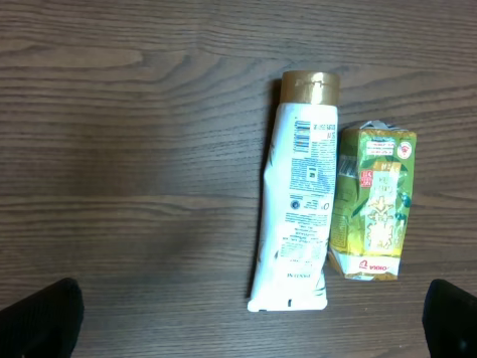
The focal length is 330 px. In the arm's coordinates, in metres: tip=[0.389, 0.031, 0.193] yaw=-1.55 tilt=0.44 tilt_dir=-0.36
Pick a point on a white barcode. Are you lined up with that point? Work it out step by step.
White barcode: at (303, 126)
Where the gripper would land: (207, 208)
Gap right in the picture ≈ 0.072 m
Gap up in the picture ≈ 0.070 m
Picture right, in the arm's axes = (cos(yaw), sin(yaw)) = (cos(-1.55), sin(-1.55)) = (0.021, -1.000)
Picture up, in the arm's axes = (-sin(yaw), cos(yaw)) = (1.000, 0.021)
Move = gap right × picture right + gap up × picture up = 0.072 × (0.021, -1.000) + 0.070 × (1.000, 0.021) = (0.072, -0.071) m
Goal = tip + move = (0.389, 0.031) + (0.072, -0.071) = (0.461, -0.040) m
Length of the move = √(0.072² + (-0.071)²) = 0.101 m
Lined up (within 0.02 m)? 0.101 ≥ 0.02, so no
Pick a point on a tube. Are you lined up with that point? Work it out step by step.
Tube: at (288, 290)
Where the gripper would land: (207, 208)
Gap right in the picture ≈ 0.070 m
Gap up in the picture ≈ -0.070 m
Picture right, in the arm's axes = (cos(yaw), sin(yaw)) = (cos(-1.55), sin(-1.55)) = (0.021, -1.000)
Picture up, in the arm's axes = (-sin(yaw), cos(yaw)) = (1.000, 0.021)
Move = gap right × picture right + gap up × picture up = 0.070 × (0.021, -1.000) + (-0.070) × (1.000, 0.021) = (-0.069, -0.071) m
Goal = tip + move = (0.389, 0.031) + (-0.069, -0.071) = (0.320, -0.040) m
Length of the move = √((-0.069)² + (-0.071)²) = 0.099 m
Lined up (within 0.02 m)? 0.099 ≥ 0.02, so no
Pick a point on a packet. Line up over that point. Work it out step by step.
Packet: at (372, 202)
Where the gripper would land: (207, 208)
Gap right in the picture ≈ 0.128 m
Gap up in the picture ≈ 0.010 m
Picture right, in the arm's axes = (cos(yaw), sin(yaw)) = (cos(-1.55), sin(-1.55)) = (0.021, -1.000)
Picture up, in the arm's axes = (-sin(yaw), cos(yaw)) = (1.000, 0.021)
Move = gap right × picture right + gap up × picture up = 0.128 × (0.021, -1.000) + 0.010 × (1.000, 0.021) = (0.013, -0.128) m
Goal = tip + move = (0.389, 0.031) + (0.013, -0.128) = (0.402, -0.097) m
Length of the move = √(0.013² + (-0.128)²) = 0.129 m
Already lined up (within 0.02 m)? 0.129 ≥ 0.02, so no
